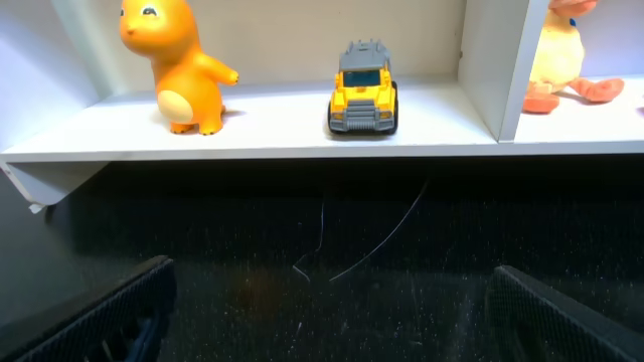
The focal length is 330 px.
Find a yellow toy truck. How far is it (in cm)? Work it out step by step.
Position in the image: (362, 92)
Edges: (362, 130), (364, 42)
Size in pixels = √((364 − 362)² + (130 − 42)²) = 88 px
True size ≈ 8.1 cm
Distance = focal length × true size ÷ size in pixels = 330 × 8.1 ÷ 88 = 30.4 cm
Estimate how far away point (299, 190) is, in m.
0.407
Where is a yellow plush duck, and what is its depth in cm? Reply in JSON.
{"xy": [558, 54], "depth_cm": 31.0}
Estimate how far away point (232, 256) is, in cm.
32.4
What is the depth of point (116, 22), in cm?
46.6
